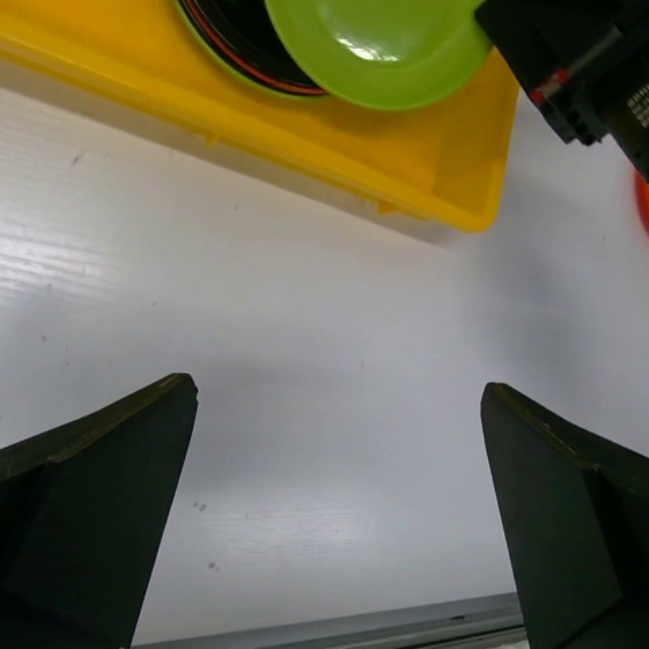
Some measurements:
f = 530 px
how far in front of the tool tip is the lime green plate at pixel 388,54, along the approach
Give it in meters. Answer: 0.244
Can you see if the lime green plate at pixel 388,54 is left of the fingertips? Answer: Nope.
